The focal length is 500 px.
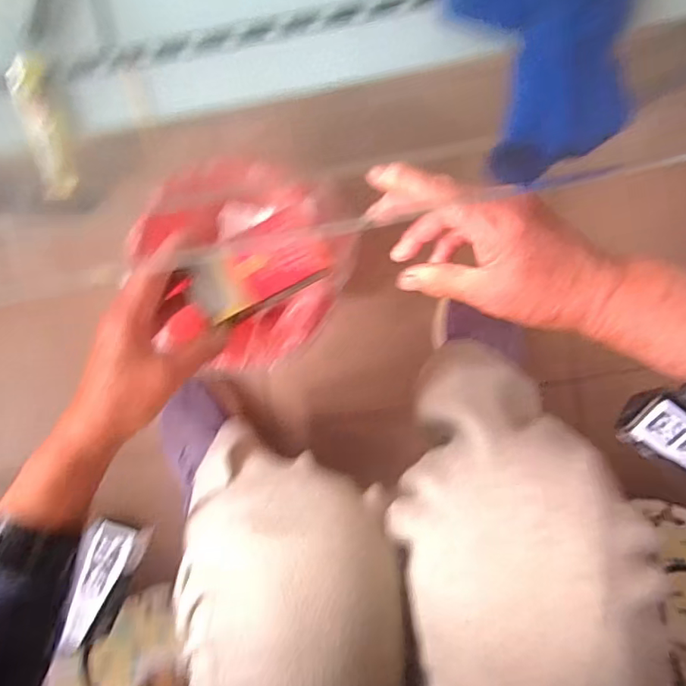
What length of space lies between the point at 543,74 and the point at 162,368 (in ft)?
1.01

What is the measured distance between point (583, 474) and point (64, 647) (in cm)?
29.4

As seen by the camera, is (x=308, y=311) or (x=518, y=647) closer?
(x=518, y=647)

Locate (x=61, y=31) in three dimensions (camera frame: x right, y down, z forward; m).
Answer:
(-0.179, -0.198, 0.297)

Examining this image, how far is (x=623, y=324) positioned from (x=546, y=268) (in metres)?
0.05

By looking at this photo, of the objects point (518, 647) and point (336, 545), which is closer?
point (518, 647)

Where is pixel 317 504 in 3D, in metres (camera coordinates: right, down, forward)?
(-0.015, 0.085, 0.274)

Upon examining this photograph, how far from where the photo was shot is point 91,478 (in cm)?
31.3

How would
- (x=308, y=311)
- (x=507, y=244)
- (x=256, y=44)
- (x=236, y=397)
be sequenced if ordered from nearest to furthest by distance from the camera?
(x=507, y=244), (x=256, y=44), (x=308, y=311), (x=236, y=397)

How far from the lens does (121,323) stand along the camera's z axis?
323 mm

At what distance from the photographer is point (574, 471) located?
0.25 m

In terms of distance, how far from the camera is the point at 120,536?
30.0 cm

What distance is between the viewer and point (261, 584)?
0.806ft

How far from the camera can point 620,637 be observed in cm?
21.2

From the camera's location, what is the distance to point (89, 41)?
310 millimetres

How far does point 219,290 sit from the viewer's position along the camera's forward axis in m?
0.37

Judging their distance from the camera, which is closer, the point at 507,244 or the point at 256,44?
the point at 507,244

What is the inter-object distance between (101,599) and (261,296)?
20.9 centimetres

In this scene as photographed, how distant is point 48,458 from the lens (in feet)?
0.99

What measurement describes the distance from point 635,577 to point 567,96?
0.887 ft

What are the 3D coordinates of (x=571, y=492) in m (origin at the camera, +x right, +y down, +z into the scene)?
(0.102, 0.066, 0.239)

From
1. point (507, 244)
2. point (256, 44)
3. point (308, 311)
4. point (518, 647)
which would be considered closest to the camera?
point (518, 647)

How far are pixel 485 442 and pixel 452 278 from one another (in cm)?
9.8
